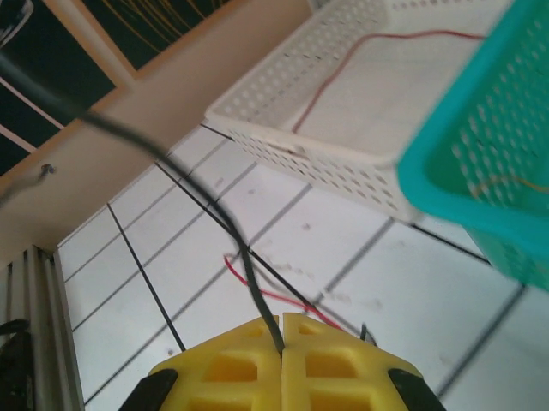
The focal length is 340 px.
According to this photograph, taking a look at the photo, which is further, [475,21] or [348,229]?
[475,21]

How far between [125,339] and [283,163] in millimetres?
233

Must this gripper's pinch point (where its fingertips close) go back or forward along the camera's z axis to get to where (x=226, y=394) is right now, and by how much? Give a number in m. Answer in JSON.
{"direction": "back", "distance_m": 0.035}

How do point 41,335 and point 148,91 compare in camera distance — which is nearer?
point 41,335

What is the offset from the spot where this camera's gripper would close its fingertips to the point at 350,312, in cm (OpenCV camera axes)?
(5.2, 4.0, 14.8)

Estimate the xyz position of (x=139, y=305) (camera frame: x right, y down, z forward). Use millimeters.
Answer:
(-140, 100, 349)

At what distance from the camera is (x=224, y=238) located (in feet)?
1.172

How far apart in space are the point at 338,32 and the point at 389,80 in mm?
114

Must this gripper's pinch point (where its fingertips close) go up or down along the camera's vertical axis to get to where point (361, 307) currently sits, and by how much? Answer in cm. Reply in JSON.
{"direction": "down", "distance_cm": 3.6}

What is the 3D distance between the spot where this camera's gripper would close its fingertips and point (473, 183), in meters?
0.158

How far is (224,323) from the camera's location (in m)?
0.286

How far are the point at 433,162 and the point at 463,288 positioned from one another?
10.0 cm

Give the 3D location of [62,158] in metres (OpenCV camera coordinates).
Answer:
(-0.346, -0.082, 0.548)

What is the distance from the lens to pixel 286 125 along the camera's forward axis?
442 millimetres

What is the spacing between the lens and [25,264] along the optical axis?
538 mm

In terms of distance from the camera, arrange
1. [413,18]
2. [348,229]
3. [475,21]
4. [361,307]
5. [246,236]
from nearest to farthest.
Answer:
[361,307], [348,229], [246,236], [475,21], [413,18]

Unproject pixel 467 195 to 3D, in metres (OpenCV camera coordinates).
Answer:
(0.109, -0.008, 0.190)

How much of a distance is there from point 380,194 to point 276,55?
24.7cm

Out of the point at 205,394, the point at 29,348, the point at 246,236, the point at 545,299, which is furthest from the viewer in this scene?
the point at 29,348

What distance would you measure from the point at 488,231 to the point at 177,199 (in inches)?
15.20

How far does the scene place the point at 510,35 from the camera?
0.196 meters

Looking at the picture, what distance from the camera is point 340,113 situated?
40.6cm

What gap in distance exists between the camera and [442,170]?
0.172 meters

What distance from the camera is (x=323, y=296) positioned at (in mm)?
260

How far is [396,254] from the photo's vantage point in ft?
0.836

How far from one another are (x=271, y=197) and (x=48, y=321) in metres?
0.315

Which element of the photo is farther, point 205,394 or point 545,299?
point 545,299
